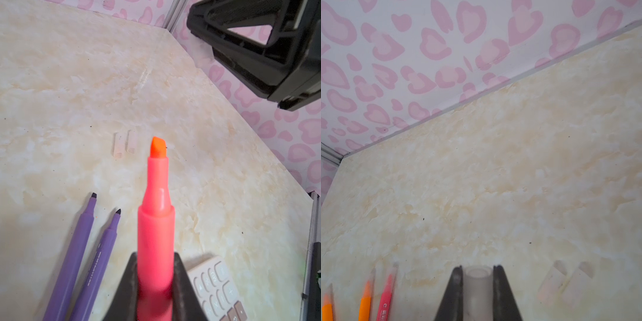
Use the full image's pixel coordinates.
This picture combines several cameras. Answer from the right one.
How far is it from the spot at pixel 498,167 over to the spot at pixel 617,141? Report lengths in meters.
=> 0.170 m
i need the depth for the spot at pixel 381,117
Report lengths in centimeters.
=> 56.8 cm
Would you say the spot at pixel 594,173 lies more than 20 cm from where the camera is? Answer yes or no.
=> yes
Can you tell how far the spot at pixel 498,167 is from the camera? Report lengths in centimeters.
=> 33.9 cm
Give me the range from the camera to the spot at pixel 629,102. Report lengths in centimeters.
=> 28.7 cm
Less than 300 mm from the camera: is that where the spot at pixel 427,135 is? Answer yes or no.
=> no
